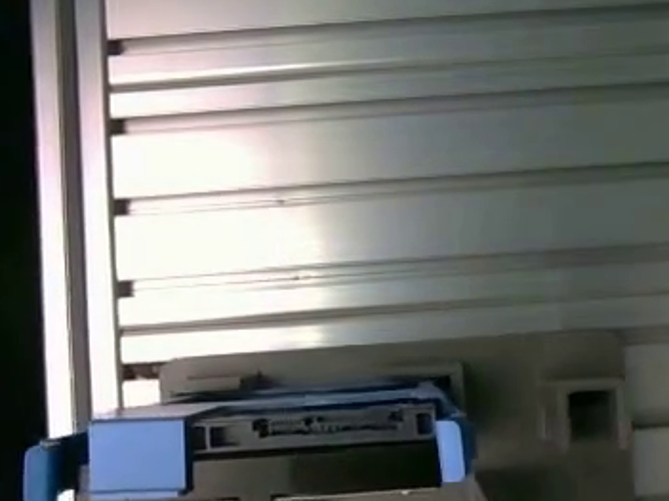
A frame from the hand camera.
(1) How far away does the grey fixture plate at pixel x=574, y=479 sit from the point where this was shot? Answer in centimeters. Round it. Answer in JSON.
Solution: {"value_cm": 34}
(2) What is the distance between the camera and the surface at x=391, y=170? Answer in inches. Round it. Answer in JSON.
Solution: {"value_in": 14}
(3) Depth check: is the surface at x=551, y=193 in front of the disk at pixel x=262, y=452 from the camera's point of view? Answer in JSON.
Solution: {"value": false}
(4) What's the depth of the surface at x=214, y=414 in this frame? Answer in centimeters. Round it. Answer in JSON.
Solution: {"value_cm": 22}
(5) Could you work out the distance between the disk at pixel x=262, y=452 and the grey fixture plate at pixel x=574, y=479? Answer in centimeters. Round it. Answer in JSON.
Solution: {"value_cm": 19}
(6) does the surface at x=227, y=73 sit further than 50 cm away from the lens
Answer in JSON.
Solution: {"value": false}
